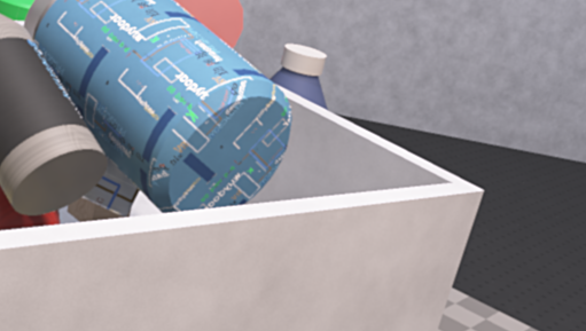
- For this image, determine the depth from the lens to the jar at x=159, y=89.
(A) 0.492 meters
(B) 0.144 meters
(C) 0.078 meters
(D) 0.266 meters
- A
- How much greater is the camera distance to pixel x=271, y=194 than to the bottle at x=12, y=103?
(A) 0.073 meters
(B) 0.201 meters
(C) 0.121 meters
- B
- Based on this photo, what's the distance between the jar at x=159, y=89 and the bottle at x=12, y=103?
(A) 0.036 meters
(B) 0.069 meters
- B
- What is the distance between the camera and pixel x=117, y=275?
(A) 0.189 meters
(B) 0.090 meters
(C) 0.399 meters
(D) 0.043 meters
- C
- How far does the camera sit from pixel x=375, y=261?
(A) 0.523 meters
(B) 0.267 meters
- A
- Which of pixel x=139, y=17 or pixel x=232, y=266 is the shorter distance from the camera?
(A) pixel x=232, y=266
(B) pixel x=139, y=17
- A
